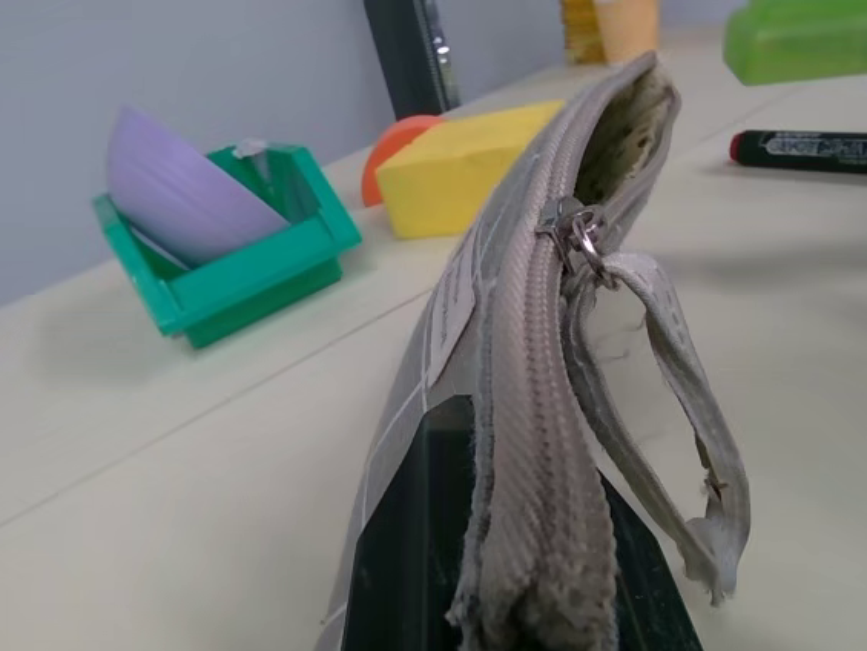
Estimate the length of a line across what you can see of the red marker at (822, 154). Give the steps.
Physical size ≈ 1.9 cm
Opposite edges: (822, 171), (824, 133)
Apparent size = √((824 − 822)² + (171 − 133)²) = 38 px
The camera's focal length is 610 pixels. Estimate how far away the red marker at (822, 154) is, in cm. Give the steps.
Depth = focal length × physical size ÷ apparent size = 610 × 1.9 ÷ 38 = 30.5 cm
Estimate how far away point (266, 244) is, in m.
0.332
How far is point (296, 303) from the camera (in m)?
0.361
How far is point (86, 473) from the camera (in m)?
0.266
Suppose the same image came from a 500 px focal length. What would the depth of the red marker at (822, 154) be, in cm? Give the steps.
Depth = focal length × physical size ÷ apparent size = 500 × 1.9 ÷ 38 = 25.0 cm
